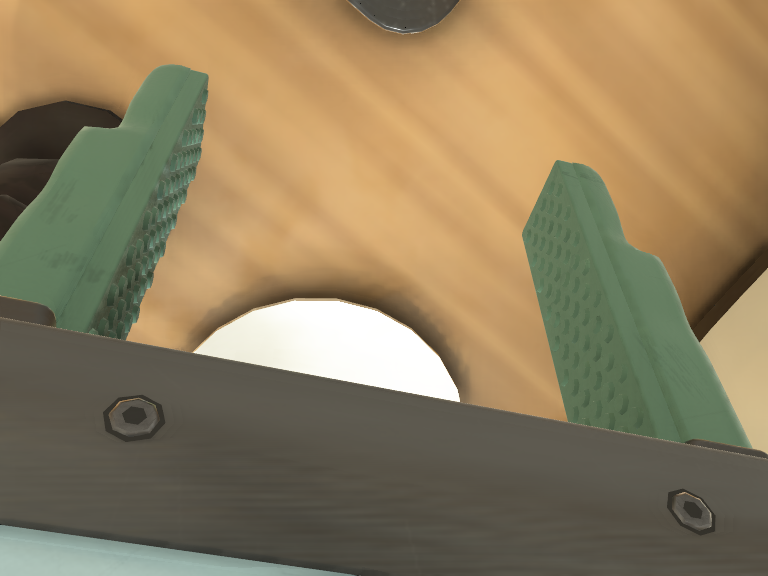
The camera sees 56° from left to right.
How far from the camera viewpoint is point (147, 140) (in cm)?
11.3

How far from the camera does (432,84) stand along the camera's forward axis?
270 millimetres

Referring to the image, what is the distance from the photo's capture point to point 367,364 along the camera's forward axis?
29.3 cm

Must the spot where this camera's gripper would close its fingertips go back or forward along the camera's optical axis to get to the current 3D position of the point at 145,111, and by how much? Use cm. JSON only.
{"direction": "back", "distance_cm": 2.9}

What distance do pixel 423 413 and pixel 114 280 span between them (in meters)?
0.05

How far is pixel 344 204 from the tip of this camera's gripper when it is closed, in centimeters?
13.2

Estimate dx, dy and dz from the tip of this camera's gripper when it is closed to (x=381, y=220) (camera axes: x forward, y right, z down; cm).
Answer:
(13.4, 0.0, 0.0)

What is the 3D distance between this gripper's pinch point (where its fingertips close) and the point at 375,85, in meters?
0.13

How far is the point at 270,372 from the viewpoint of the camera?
0.07m

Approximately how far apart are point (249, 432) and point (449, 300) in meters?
0.24

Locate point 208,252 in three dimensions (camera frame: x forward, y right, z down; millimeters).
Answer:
(282, -68, -14)

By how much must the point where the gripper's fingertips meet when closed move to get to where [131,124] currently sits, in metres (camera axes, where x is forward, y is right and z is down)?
(-0.033, -0.039, 0.000)

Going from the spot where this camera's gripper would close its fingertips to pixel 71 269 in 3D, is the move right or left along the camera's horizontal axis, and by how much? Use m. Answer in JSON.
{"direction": "left", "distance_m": 0.036}

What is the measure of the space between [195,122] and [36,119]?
0.15 metres

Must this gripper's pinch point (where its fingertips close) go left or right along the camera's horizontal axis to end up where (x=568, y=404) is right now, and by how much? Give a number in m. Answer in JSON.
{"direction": "right", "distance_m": 0.032}

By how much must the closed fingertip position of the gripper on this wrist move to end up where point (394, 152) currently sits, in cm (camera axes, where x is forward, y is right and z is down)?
(12.6, 0.5, -2.5)

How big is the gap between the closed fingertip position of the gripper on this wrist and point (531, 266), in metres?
0.04

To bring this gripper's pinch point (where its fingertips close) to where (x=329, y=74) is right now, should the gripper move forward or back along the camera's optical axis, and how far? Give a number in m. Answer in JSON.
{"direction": "forward", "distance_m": 0.116}

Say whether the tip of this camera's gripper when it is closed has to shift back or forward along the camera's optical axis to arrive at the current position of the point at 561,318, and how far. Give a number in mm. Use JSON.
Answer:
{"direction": "back", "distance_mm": 20}

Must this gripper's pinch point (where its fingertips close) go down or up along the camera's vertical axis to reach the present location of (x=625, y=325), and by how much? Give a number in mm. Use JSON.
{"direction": "down", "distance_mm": 32}
